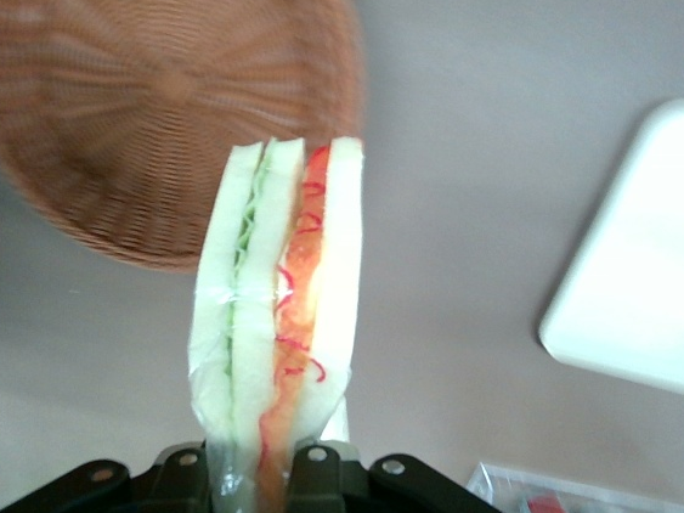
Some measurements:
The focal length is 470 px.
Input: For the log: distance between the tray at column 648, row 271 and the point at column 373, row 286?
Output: 27.2cm
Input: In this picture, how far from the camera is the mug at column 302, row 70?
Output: I can't see the mug here.
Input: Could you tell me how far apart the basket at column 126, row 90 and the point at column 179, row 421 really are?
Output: 35.1cm
